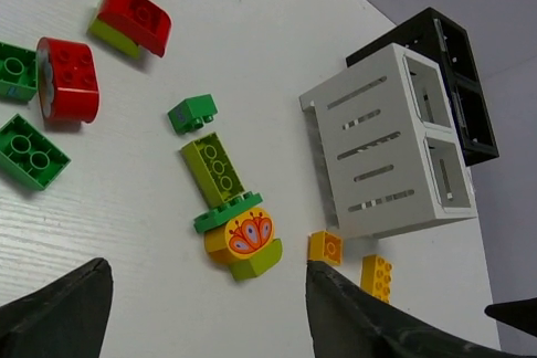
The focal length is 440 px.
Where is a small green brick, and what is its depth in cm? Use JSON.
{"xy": [220, 216], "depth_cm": 38.0}
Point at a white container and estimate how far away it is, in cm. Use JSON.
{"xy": [399, 180], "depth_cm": 44.5}
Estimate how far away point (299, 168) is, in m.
0.512
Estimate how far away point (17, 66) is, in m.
0.311
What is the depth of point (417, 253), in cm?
63.6
